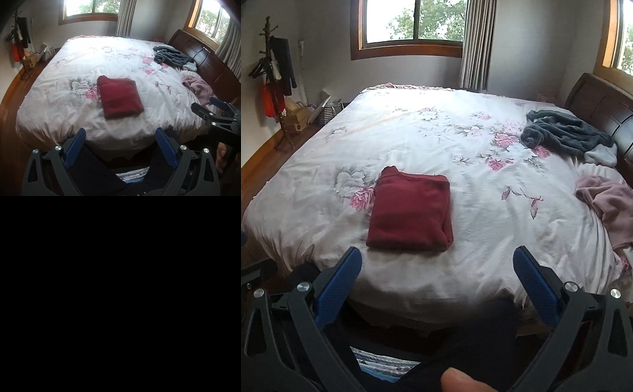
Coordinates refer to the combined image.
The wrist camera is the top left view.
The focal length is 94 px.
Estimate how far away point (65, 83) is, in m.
0.578
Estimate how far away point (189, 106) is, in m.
0.611
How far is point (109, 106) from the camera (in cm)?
49.6
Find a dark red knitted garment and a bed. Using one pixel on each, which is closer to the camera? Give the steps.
Dark red knitted garment: at (120, 96), depth ~ 54.3 cm
Bed: at (63, 105), depth ~ 47.8 cm
Comparison: 47.8 < 54.3
Answer: bed
